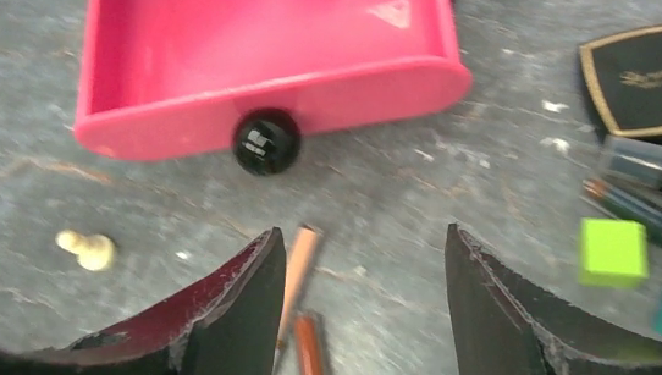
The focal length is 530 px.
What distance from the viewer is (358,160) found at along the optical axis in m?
0.307

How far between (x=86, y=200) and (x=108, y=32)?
127mm

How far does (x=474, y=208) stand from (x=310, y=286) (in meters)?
0.096

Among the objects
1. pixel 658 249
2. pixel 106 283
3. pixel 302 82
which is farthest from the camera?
pixel 106 283

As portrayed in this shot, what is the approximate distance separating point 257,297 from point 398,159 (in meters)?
0.203

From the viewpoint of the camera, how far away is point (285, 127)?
0.221 metres

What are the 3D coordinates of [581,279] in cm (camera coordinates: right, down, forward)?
(12.1, 4.4, 24.6)

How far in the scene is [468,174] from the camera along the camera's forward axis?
11.21 inches

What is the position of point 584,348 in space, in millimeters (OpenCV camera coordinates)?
(33, 21, 67)

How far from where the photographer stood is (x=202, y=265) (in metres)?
0.306

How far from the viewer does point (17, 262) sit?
343 mm

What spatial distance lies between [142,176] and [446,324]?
211 millimetres

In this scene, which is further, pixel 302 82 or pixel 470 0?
pixel 470 0

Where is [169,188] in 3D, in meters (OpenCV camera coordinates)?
(-0.100, 0.001, 0.335)

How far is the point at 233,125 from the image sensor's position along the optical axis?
0.232 metres

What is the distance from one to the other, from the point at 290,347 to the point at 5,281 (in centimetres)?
19.3

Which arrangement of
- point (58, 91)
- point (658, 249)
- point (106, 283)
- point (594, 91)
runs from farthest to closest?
point (58, 91)
point (106, 283)
point (594, 91)
point (658, 249)

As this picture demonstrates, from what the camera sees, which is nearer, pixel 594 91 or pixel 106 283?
pixel 594 91

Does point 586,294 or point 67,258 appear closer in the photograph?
point 586,294

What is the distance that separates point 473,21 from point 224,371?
0.296 m

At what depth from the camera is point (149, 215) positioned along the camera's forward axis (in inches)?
13.01

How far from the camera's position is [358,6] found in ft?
0.850

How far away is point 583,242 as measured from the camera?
233 mm
